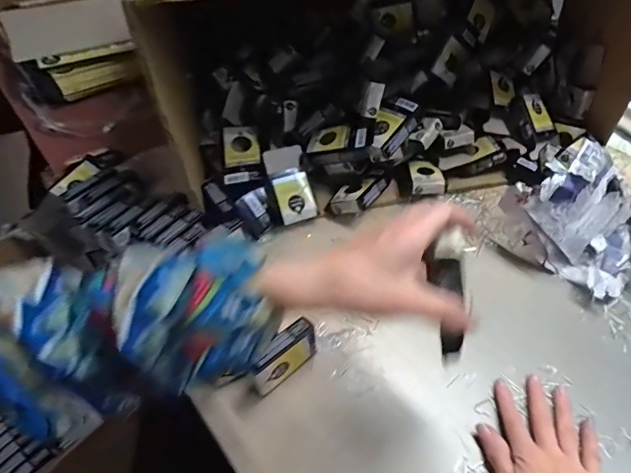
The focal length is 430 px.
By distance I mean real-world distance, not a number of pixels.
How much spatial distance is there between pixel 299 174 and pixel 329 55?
18.9 centimetres

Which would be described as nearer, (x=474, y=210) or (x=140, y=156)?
(x=474, y=210)

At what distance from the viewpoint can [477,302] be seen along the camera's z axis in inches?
20.06

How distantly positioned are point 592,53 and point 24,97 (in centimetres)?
105.4

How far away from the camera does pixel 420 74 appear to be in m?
0.642

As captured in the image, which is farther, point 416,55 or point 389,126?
point 416,55

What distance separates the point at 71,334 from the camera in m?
0.271

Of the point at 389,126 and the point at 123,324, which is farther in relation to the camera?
the point at 389,126

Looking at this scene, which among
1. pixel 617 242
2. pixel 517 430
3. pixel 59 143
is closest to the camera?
pixel 517 430

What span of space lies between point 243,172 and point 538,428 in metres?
0.448

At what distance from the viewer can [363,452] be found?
0.410 m

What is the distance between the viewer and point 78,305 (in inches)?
10.75

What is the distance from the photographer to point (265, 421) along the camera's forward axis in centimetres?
41.9

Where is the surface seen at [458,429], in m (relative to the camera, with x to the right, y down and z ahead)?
(0.142, 0.189, 0.406)

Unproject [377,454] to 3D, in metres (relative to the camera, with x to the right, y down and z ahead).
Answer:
(0.061, 0.209, 0.408)

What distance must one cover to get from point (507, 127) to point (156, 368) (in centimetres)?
59.2

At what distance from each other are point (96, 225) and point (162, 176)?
14.6 centimetres

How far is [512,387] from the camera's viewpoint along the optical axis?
420 mm

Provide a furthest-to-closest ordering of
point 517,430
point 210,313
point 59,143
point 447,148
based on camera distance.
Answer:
point 59,143 → point 447,148 → point 517,430 → point 210,313

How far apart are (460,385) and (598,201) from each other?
0.284m

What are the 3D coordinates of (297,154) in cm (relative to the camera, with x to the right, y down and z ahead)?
(-2.2, -11.3, 58.8)

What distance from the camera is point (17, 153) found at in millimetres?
1341

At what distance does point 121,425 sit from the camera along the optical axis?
0.561 m
